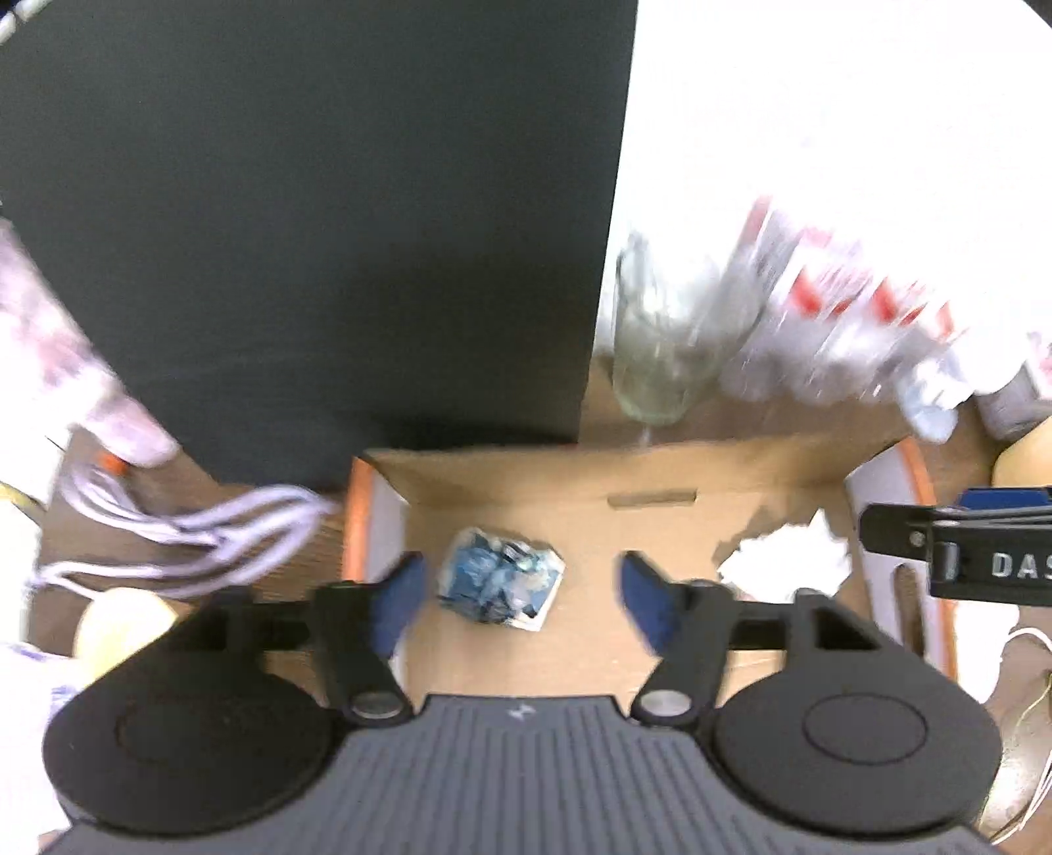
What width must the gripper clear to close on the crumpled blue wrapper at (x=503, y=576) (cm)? 7.2 centimetres
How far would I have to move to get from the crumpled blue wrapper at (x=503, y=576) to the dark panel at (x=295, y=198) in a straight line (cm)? 23.2 centimetres
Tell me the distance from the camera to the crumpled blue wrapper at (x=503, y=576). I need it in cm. 28.9 centimetres
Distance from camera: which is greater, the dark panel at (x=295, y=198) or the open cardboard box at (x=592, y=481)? the open cardboard box
